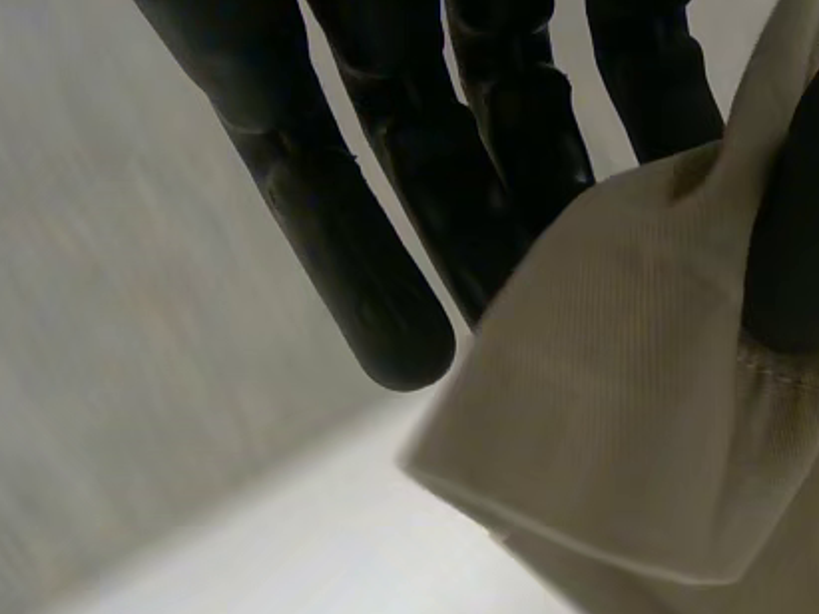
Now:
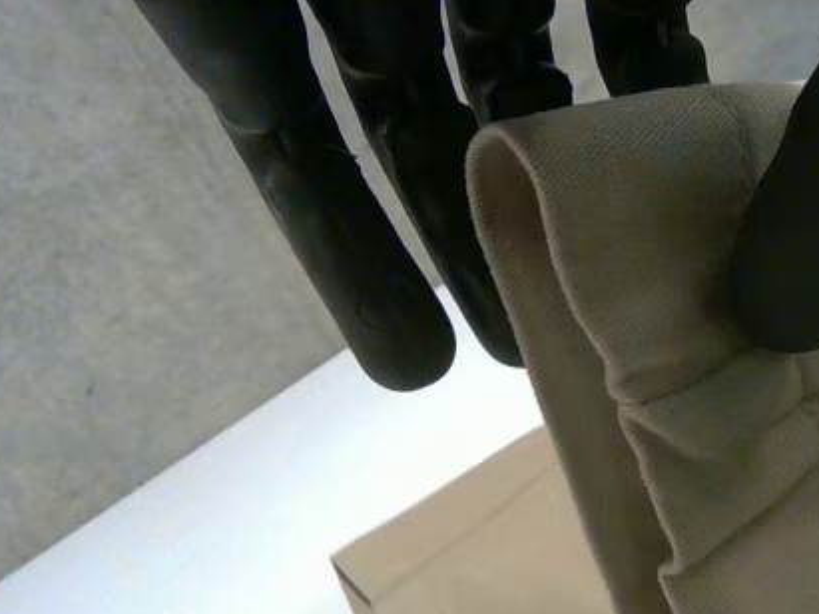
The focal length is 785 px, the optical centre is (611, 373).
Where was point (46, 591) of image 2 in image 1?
[248, 502]
